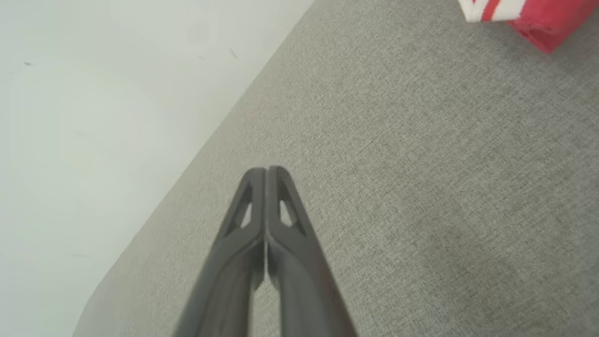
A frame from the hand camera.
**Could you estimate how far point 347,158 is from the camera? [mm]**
roughly 251 mm

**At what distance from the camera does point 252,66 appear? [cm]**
roughly 58.4 cm

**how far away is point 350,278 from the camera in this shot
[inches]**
roughly 8.0 in

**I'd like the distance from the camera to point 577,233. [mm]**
roughly 138 mm

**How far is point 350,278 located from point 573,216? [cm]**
roughly 10.5 cm

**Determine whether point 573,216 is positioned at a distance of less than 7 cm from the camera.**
nope

